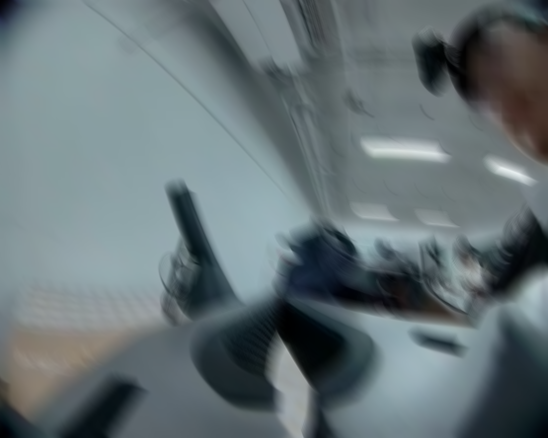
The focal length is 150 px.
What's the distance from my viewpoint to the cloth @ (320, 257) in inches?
5.6

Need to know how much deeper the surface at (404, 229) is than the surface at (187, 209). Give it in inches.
155.7

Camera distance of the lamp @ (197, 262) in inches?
10.4

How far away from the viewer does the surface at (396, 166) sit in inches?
116.3

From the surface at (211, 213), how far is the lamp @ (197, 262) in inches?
41.4

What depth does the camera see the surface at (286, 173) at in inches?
102.1

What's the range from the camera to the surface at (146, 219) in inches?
29.8

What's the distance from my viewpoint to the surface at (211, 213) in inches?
48.6

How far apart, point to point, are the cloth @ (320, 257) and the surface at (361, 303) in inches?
5.1

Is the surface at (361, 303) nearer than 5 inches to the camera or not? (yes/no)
No

